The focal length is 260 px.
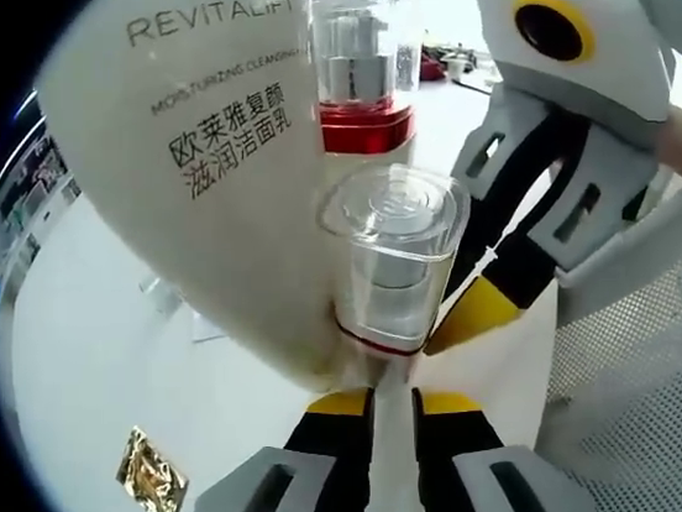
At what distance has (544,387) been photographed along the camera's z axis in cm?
11.4

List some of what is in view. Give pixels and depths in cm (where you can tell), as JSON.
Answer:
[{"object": "gold foil packet", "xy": [150, 476]}, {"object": "small white pump bottle", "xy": [389, 268]}, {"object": "red-collared bottle", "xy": [362, 71], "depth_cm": 5.9}, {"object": "white REVITALIFT tube", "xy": [200, 182]}, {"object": "white mesh basket", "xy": [656, 379]}]

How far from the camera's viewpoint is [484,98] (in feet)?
1.80

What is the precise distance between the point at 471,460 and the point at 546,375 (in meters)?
0.13

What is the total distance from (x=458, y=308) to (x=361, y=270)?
0.06 m

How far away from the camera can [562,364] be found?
0.408ft

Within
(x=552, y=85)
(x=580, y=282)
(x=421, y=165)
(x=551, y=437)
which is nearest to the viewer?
(x=552, y=85)

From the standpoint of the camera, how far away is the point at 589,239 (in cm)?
5.8

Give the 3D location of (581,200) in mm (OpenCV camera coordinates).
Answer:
(82, -22, 62)

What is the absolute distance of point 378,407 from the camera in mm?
128

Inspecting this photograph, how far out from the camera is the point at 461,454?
50 mm

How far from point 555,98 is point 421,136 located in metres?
0.30

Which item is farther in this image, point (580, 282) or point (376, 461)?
point (580, 282)

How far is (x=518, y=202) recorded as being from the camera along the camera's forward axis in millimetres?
101

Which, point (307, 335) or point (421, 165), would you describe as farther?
point (421, 165)

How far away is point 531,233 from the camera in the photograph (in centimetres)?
7.6

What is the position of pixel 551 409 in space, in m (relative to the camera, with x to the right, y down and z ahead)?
(0.140, 0.105, 0.112)

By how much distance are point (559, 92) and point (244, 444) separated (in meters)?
0.23
